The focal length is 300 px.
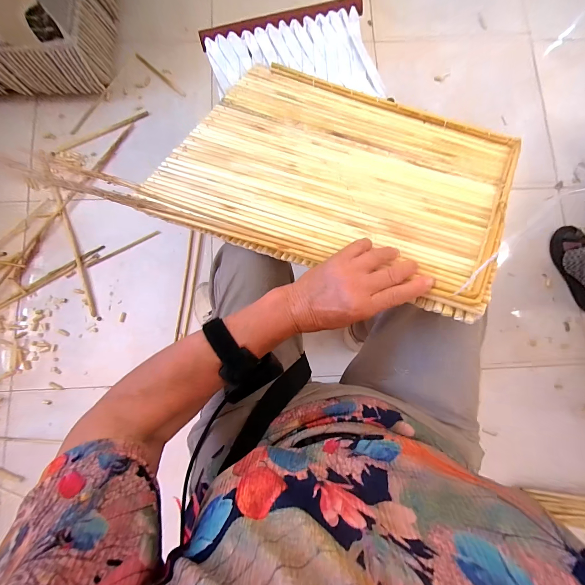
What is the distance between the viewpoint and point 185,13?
807 mm

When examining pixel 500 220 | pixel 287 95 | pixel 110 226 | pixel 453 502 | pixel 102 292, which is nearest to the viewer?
pixel 453 502

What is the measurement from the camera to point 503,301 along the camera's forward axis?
2.624 feet

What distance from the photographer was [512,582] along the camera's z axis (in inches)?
5.72

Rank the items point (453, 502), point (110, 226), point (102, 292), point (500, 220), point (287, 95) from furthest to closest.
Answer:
point (110, 226) > point (102, 292) > point (287, 95) > point (500, 220) > point (453, 502)

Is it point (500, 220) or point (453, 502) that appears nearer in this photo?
point (453, 502)

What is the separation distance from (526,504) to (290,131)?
49.8cm

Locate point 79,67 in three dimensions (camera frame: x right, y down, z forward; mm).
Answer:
(-493, -520, 685)

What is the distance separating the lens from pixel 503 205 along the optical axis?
14.35 inches

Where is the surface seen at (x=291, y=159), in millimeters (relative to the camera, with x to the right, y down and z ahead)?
(-2, -195, 434)

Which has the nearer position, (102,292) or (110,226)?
(102,292)

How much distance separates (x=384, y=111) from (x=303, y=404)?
18.41 inches

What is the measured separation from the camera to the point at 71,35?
63.6cm

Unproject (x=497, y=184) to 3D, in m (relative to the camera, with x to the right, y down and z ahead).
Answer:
(0.281, -0.148, 0.406)

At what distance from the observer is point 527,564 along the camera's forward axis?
15.3cm

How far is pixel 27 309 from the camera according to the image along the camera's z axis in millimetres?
768

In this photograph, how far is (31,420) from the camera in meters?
0.784

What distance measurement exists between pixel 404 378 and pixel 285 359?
6.36 inches

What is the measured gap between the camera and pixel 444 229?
14.19 inches

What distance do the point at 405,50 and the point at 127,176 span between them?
87.6 centimetres

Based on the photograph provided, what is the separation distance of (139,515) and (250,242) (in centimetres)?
27.2

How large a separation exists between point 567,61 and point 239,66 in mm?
1134
